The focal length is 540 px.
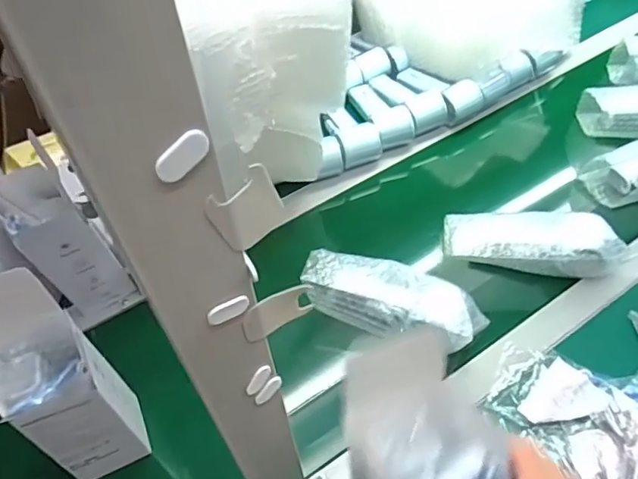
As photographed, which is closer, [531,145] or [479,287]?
[479,287]

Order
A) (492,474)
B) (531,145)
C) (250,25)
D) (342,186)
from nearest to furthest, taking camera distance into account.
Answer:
(492,474) → (250,25) → (342,186) → (531,145)

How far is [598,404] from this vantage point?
543mm

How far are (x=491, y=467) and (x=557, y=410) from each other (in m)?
0.264

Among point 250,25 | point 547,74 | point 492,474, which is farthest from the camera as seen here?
point 547,74

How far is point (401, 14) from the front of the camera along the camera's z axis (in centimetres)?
89.6

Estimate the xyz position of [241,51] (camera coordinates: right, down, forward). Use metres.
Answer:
(-0.078, -0.188, 0.538)

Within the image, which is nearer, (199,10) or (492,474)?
(492,474)

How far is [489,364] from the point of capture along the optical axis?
23.64 inches

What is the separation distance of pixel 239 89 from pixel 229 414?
1.251 feet

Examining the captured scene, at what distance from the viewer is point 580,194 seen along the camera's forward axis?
2.536 ft

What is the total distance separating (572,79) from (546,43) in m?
0.141

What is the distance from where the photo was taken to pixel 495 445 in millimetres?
334

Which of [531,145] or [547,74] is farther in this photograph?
[531,145]

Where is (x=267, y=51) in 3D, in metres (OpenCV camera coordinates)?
(-0.055, -0.204, 0.581)

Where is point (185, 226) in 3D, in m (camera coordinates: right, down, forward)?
(-0.043, -0.004, 0.171)

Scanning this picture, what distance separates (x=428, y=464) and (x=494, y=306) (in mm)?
400

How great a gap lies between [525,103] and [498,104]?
70 mm

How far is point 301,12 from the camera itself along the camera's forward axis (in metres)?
0.558

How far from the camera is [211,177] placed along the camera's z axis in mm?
169

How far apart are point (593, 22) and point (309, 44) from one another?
2.792 ft

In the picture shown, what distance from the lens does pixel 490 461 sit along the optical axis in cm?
33.1

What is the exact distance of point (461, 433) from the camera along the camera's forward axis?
0.346m
